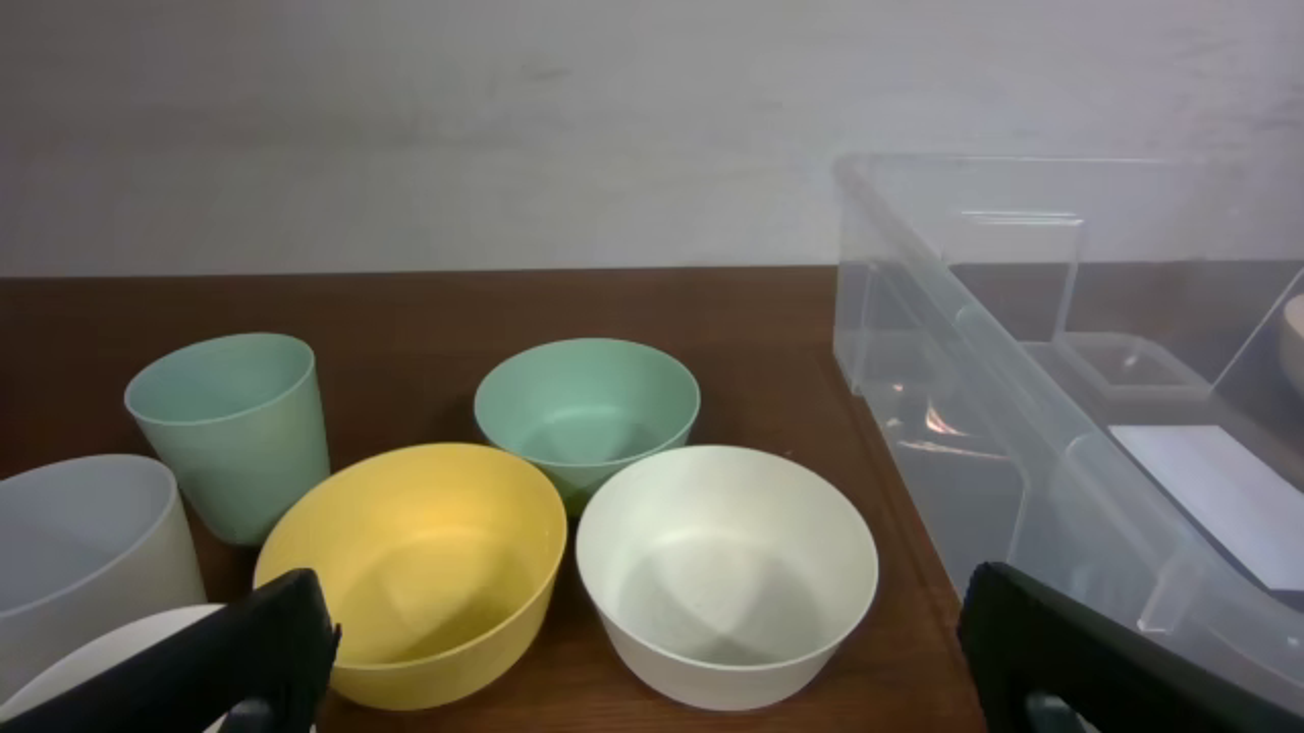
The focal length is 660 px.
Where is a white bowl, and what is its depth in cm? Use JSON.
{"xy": [726, 552], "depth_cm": 31.8}
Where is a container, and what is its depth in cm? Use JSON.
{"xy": [106, 499], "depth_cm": 26.8}
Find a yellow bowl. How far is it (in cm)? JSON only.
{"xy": [428, 530], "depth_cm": 32.2}
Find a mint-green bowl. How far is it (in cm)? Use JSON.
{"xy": [585, 404], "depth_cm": 41.6}
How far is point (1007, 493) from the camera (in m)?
0.25
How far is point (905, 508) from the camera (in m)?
0.35
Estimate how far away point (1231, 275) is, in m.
0.44
